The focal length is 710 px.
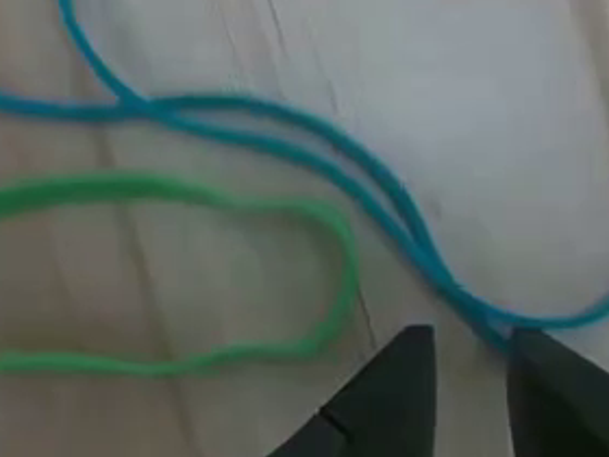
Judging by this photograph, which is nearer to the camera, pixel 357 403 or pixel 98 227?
pixel 357 403

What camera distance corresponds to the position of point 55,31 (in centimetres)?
11.2

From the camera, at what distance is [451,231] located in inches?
4.38

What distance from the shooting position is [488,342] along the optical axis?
11.1cm

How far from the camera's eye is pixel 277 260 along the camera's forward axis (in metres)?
0.11

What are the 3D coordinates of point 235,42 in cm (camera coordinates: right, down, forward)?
(-1.0, -2.9, 11.2)

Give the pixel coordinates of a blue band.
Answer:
[251,118]

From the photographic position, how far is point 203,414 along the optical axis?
0.11 metres

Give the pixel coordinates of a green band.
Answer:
[79,279]

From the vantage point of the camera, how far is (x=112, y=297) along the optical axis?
0.11 metres

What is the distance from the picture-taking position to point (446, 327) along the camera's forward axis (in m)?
0.11

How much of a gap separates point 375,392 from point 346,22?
0.198ft

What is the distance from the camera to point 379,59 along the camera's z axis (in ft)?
0.37

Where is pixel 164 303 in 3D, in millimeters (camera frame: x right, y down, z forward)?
(-21, 11, 111)

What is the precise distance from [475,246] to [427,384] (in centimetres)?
3.1

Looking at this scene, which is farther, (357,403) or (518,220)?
(518,220)

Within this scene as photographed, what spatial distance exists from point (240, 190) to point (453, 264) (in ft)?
0.12

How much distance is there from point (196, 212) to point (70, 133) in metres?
0.02
